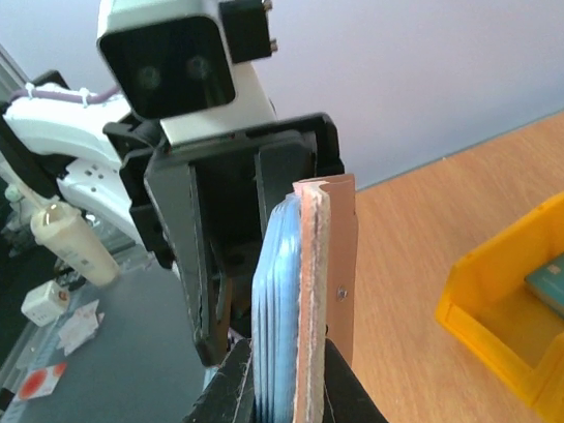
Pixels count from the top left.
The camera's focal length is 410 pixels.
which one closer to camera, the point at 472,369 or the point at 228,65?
point at 228,65
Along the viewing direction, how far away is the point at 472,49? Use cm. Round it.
64
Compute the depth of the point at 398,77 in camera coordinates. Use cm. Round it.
66
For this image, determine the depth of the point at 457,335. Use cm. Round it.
39
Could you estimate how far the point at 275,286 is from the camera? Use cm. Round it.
6
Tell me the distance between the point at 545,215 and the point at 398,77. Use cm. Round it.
35
